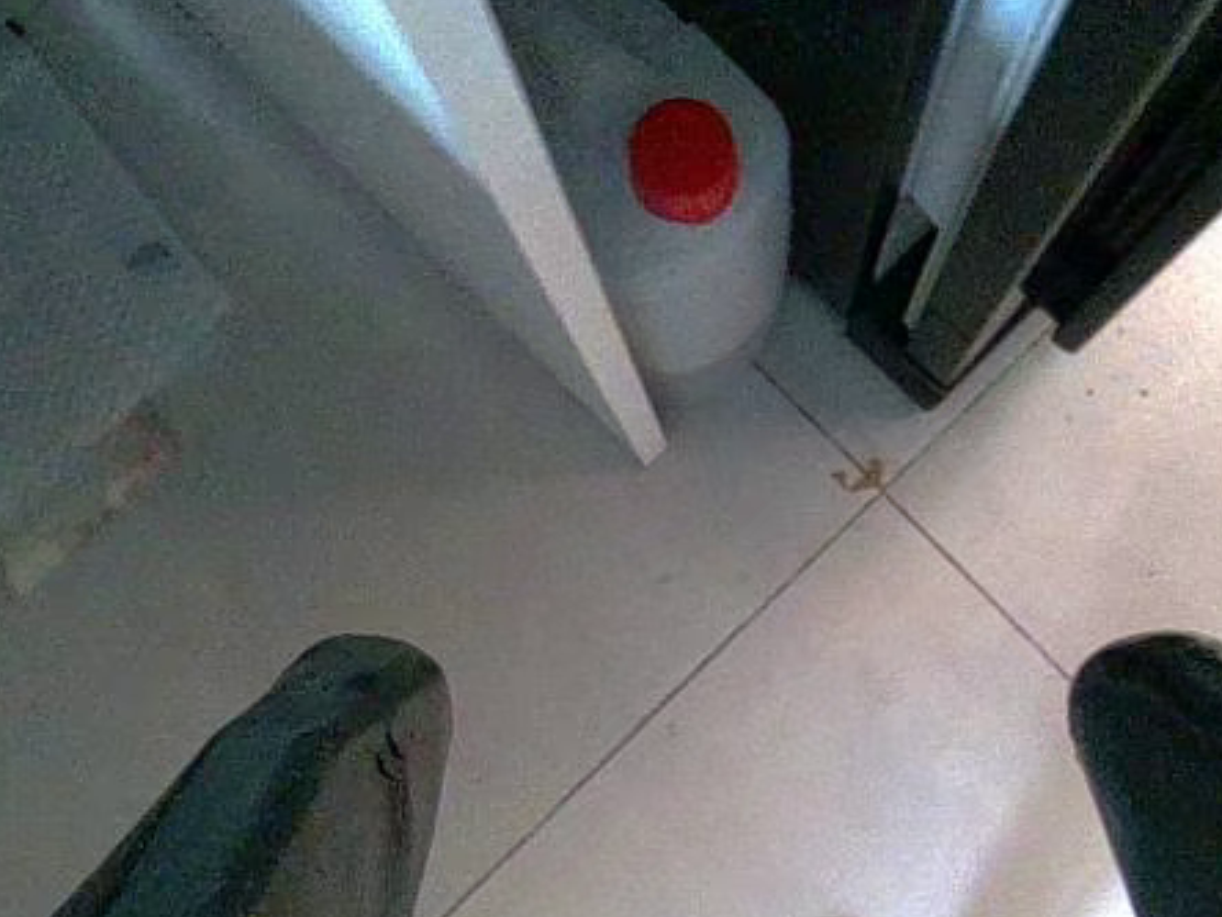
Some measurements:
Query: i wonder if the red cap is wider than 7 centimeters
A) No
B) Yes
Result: A
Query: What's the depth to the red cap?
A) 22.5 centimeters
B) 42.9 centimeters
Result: B
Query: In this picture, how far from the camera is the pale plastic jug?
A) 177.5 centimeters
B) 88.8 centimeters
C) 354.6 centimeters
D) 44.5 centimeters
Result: D
